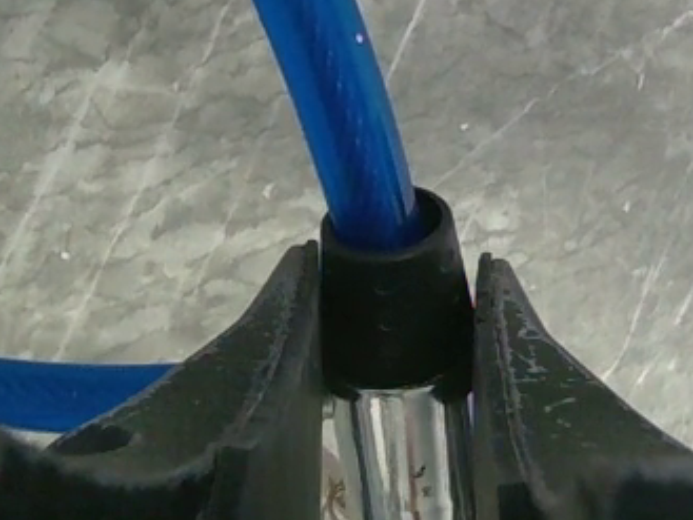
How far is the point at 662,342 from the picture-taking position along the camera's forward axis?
525 millimetres

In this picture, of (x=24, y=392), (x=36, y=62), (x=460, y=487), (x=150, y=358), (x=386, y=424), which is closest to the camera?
(x=460, y=487)

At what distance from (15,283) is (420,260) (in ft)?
0.65

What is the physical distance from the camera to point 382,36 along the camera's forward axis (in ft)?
1.14

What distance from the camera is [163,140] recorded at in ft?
1.00

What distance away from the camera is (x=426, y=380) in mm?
94

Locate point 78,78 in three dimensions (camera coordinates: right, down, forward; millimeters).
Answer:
(-81, -56, 283)

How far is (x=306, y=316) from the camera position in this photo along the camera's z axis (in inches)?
4.42

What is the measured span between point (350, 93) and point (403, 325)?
30 mm

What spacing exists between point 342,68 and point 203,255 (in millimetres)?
217

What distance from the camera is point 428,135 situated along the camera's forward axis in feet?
1.23

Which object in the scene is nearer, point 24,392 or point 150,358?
point 24,392

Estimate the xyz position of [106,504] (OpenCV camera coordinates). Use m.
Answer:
(-0.008, 0.009, 0.035)

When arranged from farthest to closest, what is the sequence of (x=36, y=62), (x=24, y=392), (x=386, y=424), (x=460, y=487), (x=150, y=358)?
(x=150, y=358) > (x=36, y=62) > (x=24, y=392) > (x=386, y=424) > (x=460, y=487)

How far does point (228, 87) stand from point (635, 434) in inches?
10.01

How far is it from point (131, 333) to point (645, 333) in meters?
0.31

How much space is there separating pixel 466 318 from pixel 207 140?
207mm

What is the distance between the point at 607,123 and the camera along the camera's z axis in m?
0.45

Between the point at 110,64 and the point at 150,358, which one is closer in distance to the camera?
the point at 110,64

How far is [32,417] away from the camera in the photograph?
16.7 centimetres

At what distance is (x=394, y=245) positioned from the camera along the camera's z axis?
12.8 cm

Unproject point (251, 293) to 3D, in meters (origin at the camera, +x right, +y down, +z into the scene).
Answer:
(-0.033, 0.012, 0.340)
